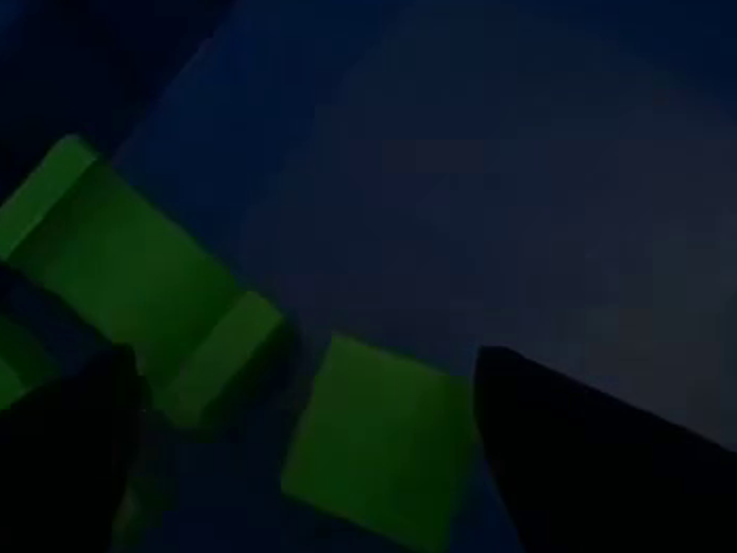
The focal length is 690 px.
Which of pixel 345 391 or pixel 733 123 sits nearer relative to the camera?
pixel 345 391

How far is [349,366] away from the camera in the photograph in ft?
0.403

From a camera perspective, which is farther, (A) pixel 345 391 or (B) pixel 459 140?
(B) pixel 459 140

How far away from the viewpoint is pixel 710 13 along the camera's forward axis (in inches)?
6.51

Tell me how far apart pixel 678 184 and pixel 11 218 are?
0.140m

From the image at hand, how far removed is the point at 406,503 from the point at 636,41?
0.116 m

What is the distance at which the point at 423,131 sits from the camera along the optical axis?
161 millimetres

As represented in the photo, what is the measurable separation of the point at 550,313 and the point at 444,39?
0.225 feet

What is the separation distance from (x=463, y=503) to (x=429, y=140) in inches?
3.10

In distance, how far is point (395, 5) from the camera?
168 mm

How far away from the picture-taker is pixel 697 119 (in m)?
0.160

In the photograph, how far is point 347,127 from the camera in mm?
161

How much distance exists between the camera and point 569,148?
0.159m

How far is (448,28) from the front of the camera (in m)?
0.166

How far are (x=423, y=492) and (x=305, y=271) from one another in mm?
57

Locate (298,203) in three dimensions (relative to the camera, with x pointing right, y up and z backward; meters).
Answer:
(-0.016, 0.017, -0.157)

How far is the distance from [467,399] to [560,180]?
0.061 m

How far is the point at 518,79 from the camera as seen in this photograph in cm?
16.3

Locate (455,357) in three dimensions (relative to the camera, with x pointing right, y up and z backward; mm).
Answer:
(18, -17, -149)

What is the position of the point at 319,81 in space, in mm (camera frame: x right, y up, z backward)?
(-12, 47, -164)

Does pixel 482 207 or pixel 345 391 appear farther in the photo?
pixel 482 207
